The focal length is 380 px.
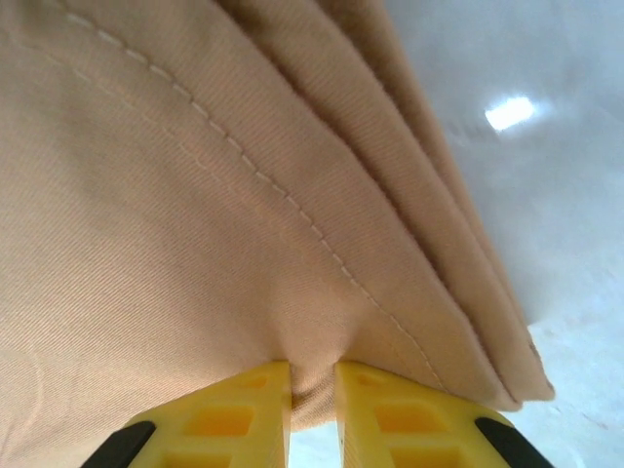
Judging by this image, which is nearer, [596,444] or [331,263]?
[331,263]

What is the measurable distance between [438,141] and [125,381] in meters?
0.094

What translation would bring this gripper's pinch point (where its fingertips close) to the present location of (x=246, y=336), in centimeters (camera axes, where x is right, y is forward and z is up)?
(-1.5, -1.0, 1.3)

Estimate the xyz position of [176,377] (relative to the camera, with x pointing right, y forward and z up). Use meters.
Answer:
(-0.032, 0.094, -0.035)

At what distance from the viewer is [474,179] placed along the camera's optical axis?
0.059 m

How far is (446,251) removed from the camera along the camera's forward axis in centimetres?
6.6

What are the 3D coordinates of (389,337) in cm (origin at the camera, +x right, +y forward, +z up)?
(1.6, 7.6, -2.0)

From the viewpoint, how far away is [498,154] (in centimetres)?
5.6

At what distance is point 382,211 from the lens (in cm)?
6.2

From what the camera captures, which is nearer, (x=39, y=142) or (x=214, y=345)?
(x=39, y=142)

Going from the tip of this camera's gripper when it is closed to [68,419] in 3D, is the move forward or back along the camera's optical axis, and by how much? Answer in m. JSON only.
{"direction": "forward", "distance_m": 0.020}

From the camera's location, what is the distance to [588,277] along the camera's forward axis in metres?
0.071

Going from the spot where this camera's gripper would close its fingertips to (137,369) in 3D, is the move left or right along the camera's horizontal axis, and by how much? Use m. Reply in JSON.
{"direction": "left", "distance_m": 0.043}

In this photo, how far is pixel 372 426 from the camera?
0.061 metres

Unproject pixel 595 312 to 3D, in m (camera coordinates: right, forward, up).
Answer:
(0.058, 0.077, -0.016)

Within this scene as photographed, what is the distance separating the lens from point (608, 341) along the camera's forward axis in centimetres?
8.3

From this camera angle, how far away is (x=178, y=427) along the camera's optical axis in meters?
0.062

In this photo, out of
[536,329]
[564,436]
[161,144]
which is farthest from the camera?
[564,436]

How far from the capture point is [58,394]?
105 mm

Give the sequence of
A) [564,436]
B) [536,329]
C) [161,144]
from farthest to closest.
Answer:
[564,436] → [536,329] → [161,144]

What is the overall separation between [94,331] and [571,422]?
0.422 feet

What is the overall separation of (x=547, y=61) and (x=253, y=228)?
0.049 metres

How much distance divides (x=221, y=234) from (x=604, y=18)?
2.40 inches

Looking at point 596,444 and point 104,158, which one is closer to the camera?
point 104,158

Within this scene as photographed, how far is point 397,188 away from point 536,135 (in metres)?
0.021

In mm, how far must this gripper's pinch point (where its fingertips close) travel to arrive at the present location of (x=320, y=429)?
30

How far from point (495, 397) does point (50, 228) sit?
0.096 m
